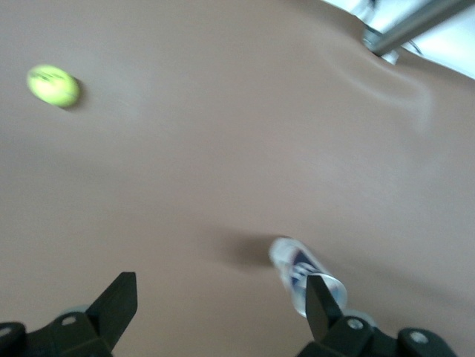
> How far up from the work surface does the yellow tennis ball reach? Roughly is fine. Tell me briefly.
The yellow tennis ball rises 60mm from the work surface.
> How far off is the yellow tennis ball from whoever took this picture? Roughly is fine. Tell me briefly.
In camera coordinates, the yellow tennis ball has a depth of 519mm.
